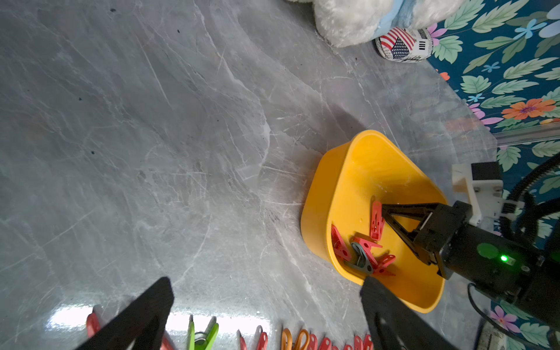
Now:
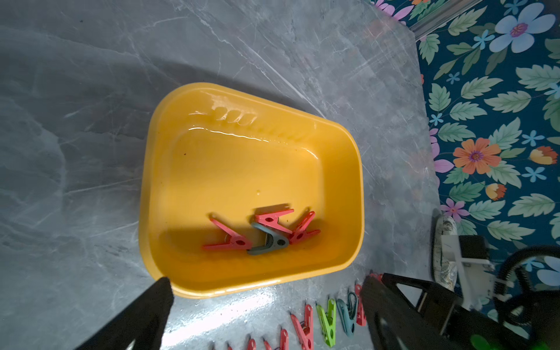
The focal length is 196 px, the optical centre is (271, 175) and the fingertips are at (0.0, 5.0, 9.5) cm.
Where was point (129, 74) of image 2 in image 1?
[313, 104]
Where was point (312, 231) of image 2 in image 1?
[389, 272]
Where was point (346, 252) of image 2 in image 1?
[420, 303]
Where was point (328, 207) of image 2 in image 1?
[405, 258]
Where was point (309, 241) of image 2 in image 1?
[385, 279]
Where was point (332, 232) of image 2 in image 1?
[407, 280]
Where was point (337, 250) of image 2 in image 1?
[414, 296]
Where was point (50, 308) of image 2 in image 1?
[233, 237]
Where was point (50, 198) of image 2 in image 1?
[256, 166]
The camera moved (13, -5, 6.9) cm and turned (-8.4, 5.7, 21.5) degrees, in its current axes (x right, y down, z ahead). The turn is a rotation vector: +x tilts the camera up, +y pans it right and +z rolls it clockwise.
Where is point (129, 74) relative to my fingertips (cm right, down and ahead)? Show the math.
Same point in image 1: (313, 104)
Lens distortion: small
Without the rotation = (313, 104) rotated by (8.4, -5.7, -21.5) degrees = (260, 63)
Disparity in x = 260 - 129 = 131 px
Pixels from centre = 260 - 271 = -11 px
Depth = (focal length * move right - pixels from centre * move ahead) / disparity = (196 * 13 - (-11) * 6.9) / 131 = (2548 - (-75.9)) / 131 = 2623.9 / 131 = 20.0 cm
Right of the camera ~ -14.4 cm
Down from the camera ~ -9.8 cm
From the fingertips = (right, down, depth) - fingertips = (-14.4, -9.8, 20.0) - (0.0, 5.0, 9.5) = (-14.4, -14.8, 10.5) cm
Would closing now pinch that exact spot? no
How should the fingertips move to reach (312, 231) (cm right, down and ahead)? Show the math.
Same point in image 1: (389, 272)
Lens distortion: small
Without the rotation = (389, 272) rotated by (8.4, -5.7, -21.5) degrees = (379, 194)
Disparity in x = 379 - 312 = 67 px
Pixels from centre = 379 - 271 = 108 px
Depth = (focal length * move right - pixels from centre * move ahead) / disparity = (196 * 13 - 108 * 6.9) / 67 = (2548 - 745.2) / 67 = 1802.8 / 67 = 26.9 cm
Right of the camera ~ 5.6 cm
Down from the camera ~ 7.2 cm
From the fingertips = (right, down, depth) - fingertips = (5.6, 7.2, 26.9) - (0.0, 5.0, 9.5) = (5.6, 2.2, 17.4) cm
Would closing now pinch that exact spot? no
